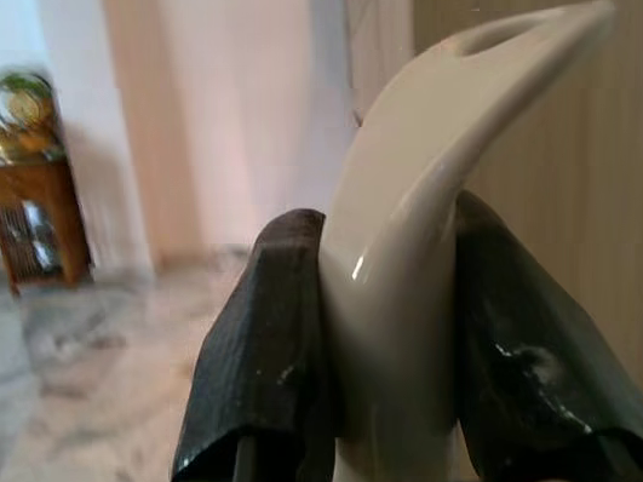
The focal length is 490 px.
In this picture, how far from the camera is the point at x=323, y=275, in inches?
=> roughly 2.7 in
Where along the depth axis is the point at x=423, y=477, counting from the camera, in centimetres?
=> roughly 7.5 cm
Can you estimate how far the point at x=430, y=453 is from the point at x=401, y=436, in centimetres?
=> roughly 0.6 cm
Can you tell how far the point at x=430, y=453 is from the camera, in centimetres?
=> roughly 7.4 cm
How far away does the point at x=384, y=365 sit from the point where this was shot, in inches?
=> roughly 2.6 in
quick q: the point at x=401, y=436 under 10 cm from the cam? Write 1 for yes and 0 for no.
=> 1
